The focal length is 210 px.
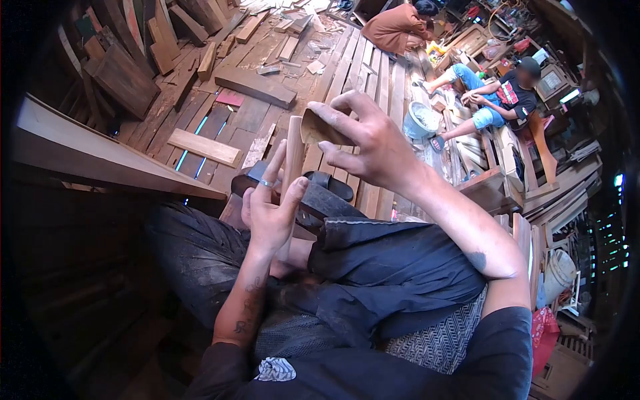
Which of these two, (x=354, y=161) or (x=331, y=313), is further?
(x=331, y=313)

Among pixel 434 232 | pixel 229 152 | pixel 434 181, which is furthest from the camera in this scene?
pixel 229 152

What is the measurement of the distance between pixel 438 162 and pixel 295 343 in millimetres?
1483

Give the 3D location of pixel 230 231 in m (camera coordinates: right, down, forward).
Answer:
(-0.238, 0.084, 0.474)

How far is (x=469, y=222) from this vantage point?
21.9 centimetres

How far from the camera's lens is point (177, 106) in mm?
919

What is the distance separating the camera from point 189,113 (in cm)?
97.3

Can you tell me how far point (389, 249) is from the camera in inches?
13.72

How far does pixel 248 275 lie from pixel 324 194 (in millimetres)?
217

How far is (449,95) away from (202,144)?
2358 millimetres

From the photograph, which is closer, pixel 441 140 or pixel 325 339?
pixel 325 339

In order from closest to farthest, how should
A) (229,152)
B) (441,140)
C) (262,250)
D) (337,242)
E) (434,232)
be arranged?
(262,250) < (434,232) < (337,242) < (229,152) < (441,140)

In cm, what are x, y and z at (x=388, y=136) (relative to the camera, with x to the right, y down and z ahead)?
(7.1, -6.9, 21.5)

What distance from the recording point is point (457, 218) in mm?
223

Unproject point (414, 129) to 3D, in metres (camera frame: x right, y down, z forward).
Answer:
(0.672, -0.516, 1.362)

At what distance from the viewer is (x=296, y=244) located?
0.458 meters

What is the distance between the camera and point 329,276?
405mm

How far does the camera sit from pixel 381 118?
216mm

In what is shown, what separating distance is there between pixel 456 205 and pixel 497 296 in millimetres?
159

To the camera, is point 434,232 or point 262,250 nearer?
point 262,250

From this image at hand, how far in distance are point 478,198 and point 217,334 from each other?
1.677m

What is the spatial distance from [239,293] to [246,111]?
1.110m

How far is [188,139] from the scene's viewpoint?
90.4cm
